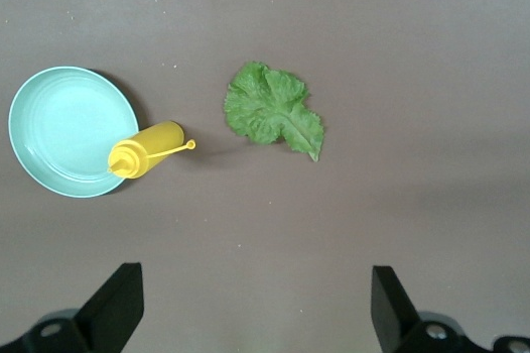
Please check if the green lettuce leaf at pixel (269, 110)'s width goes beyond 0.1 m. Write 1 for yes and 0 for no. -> 1
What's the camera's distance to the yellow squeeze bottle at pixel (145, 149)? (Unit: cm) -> 45.5 cm
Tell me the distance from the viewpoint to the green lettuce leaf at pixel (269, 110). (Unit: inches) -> 22.2 in
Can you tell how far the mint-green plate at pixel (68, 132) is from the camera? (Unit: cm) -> 59.3 cm
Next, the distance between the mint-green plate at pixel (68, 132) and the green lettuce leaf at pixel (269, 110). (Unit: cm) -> 31.3 cm
